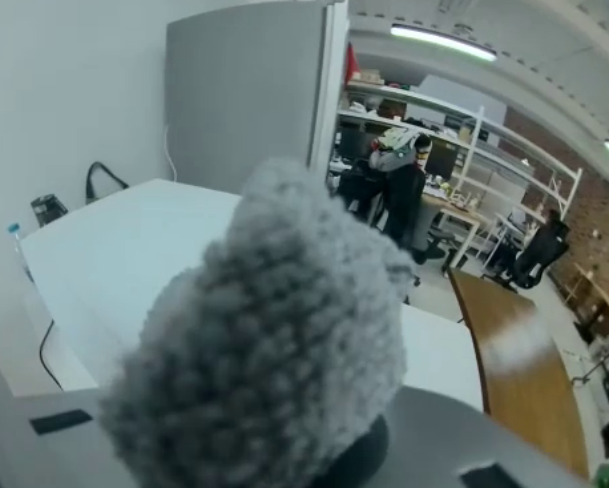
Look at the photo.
Query: Estimate the camera's range to point <376, 149>.
(1) 280 centimeters
(2) 60 centimeters
(3) 605 centimeters
(4) 130 centimeters
Result: 4
Query: Need the closer of point <107, 253> and point <419, 160> to the camera.
(1) point <107, 253>
(2) point <419, 160>
Result: 1
Query: How much distance separates the camera from point <434, 152>?
(1) 1095 centimeters
(2) 642 centimeters
(3) 221 centimeters
(4) 377 centimeters
Result: 3
Query: Point <438, 266> and point <112, 205>: which of them is farther from the lens?
(1) point <112, 205>
(2) point <438, 266>
Result: 2
Query: Looking at this photo, what's the depth of point <387, 210>?
(1) 148 centimeters
(2) 310 centimeters
Result: 1
Query: Can you measure point <419, 160> to point <434, 152>?
(1) 285 centimeters
(2) 72 centimeters
(3) 143 centimeters
(4) 36 centimeters
Result: 3
Query: how far apart point <107, 253> and point <387, 210>
(1) 344 centimeters
(2) 233 centimeters
(3) 158 centimeters
(4) 507 centimeters
Result: 3
